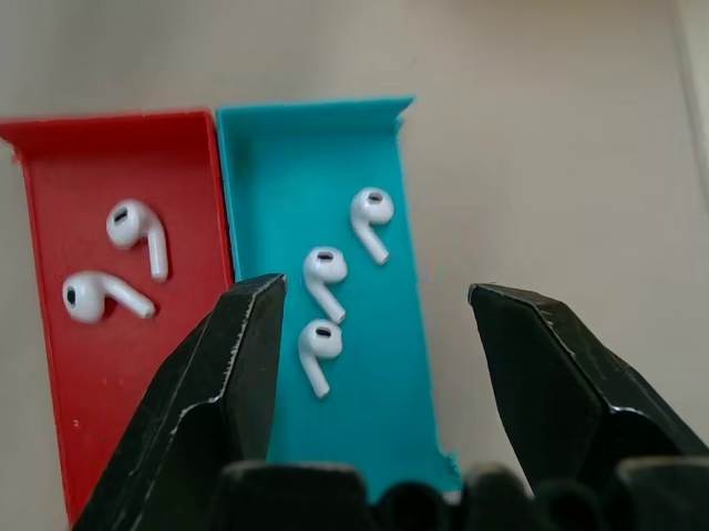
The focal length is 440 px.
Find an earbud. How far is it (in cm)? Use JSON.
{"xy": [131, 221], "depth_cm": 15.8}
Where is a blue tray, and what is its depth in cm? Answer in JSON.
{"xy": [296, 160], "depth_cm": 17.3}
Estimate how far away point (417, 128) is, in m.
0.185
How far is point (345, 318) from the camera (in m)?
0.175
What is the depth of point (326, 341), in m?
0.169
